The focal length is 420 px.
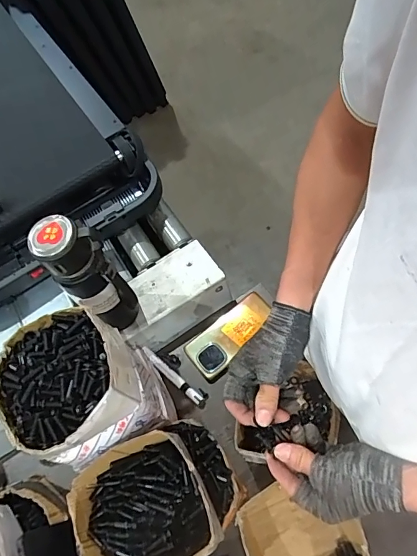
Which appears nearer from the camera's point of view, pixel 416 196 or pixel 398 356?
pixel 416 196

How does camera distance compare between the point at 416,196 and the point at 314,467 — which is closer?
the point at 416,196

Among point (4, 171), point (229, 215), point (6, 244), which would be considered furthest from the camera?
point (229, 215)

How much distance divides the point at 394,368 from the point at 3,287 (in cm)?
63.7

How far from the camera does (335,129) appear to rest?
442mm

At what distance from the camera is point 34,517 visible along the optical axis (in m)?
0.608

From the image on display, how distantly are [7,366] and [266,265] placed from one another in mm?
1167

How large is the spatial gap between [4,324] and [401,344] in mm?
666

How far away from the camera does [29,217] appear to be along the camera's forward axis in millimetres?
816

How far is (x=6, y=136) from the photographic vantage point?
44.39 inches

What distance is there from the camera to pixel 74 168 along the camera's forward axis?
1244mm

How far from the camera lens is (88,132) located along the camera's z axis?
3.929 ft

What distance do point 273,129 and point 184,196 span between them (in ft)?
1.592

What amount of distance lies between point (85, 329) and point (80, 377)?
0.059 m

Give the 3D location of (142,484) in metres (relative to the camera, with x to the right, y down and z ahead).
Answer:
(-0.083, 0.259, 0.528)

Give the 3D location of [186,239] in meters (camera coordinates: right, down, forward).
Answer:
(-0.041, -0.072, 0.785)

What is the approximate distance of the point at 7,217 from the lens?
79.4 centimetres

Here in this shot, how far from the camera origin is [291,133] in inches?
71.34

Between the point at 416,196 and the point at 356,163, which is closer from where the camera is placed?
the point at 416,196

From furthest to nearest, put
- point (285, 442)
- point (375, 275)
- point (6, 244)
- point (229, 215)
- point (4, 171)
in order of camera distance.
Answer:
point (229, 215) → point (4, 171) → point (6, 244) → point (285, 442) → point (375, 275)

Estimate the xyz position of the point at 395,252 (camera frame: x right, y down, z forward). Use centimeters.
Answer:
(14.0, -1.9, 31.7)

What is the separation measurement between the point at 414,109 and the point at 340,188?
0.630 ft

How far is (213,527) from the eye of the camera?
0.476 m
